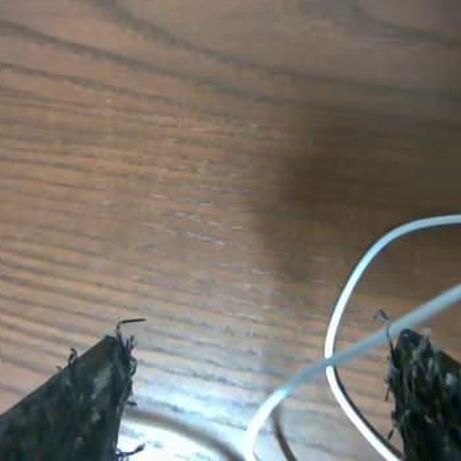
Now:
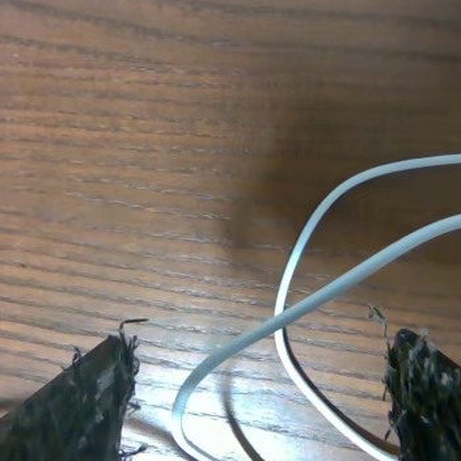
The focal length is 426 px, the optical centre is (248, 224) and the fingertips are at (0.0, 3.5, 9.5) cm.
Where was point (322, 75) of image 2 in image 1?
[375, 138]
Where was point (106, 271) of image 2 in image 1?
[175, 295]
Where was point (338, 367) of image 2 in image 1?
[379, 393]
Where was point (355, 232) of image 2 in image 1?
[400, 274]
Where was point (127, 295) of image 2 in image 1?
[193, 317]
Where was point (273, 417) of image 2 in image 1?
[318, 435]
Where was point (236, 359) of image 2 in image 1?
[289, 383]
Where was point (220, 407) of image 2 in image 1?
[270, 424]
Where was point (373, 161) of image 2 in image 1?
[415, 214]
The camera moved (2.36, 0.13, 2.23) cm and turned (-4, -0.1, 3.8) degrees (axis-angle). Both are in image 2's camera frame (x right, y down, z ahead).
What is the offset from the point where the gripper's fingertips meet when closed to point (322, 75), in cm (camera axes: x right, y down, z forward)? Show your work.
In image 1: (375, 138)
Lens distortion: small
Corrected for the turn = (375, 138) rotated by (4, 0.1, -3.8) degrees = (371, 98)
Disparity in x = 371 - 322 = 49 px
Pixels from centre = 371 - 248 = 123 px
Depth = (focal length × move right - pixels from centre × move ahead) / disparity = (426 × 2.36 - 123 × 2.23) / 49 = (1005.36 - 274.29) / 49 = 731.07 / 49 = 14.9 cm
Right of the camera = (x - centre x) × depth / focal length = (322 - 248) × 14.9 / 426 = 2.6 cm
Down from the camera = (y - centre y) × depth / focal length = (75 - 224) × 14.9 / 426 = -5.2 cm
From the fingertips = (right, down, depth) - fingertips = (2.6, -5.2, 14.9) - (0.0, 3.5, 9.5) = (2.6, -8.7, 5.4) cm
Is that point where the fingertips would close? no
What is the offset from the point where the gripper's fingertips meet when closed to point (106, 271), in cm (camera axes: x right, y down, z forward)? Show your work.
In image 1: (175, 295)
Lens distortion: small
Corrected for the turn = (175, 295) rotated by (4, 0.1, -3.8) degrees = (180, 269)
Disparity in x = 180 - 106 = 74 px
Pixels from centre = 180 - 248 = -68 px
Depth = (focal length × move right - pixels from centre × move ahead) / disparity = (426 × 2.36 - (-68) × 2.23) / 74 = (1005.36 - (-151.64)) / 74 = 1157 / 74 = 15.6 cm
Right of the camera = (x - centre x) × depth / focal length = (106 - 248) × 15.6 / 426 = -5.2 cm
Down from the camera = (y - centre y) × depth / focal length = (271 - 224) × 15.6 / 426 = 1.7 cm
From the fingertips = (right, down, depth) - fingertips = (-5.2, 1.7, 15.6) - (0.0, 3.5, 9.5) = (-5.2, -1.8, 6.1) cm
Is that point where the fingertips would close? no
